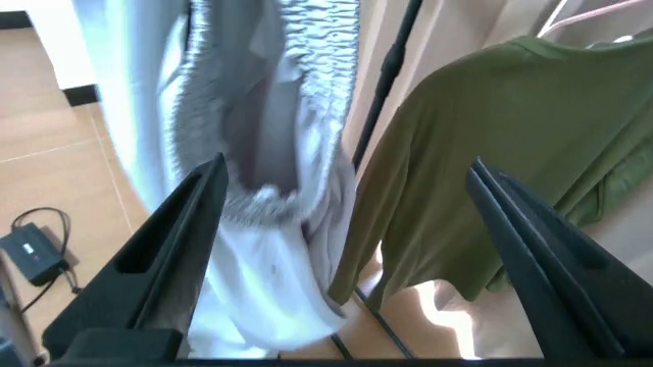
**Question:** What distance separates the surface at (390, 218) from the camera?
**Answer:** Approximately 511 mm

**Question:** What distance separates the surface at (442, 302) from the camera?
**Answer:** Approximately 1056 mm

**Question:** What distance separates the surface at (418, 311) from the camera?
**Answer:** Approximately 1077 mm

